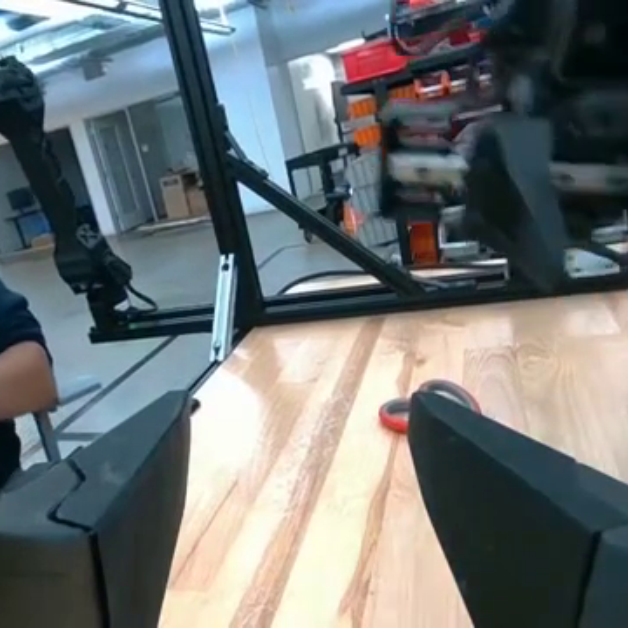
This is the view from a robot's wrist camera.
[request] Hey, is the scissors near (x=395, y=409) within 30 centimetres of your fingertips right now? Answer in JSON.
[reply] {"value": false}
